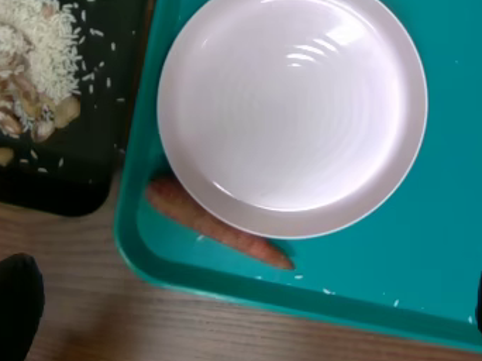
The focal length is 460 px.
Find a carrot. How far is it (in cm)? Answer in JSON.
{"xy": [168, 196], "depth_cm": 32.3}
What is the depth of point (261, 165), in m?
0.34
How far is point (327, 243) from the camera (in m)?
0.36
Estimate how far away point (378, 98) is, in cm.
33.1
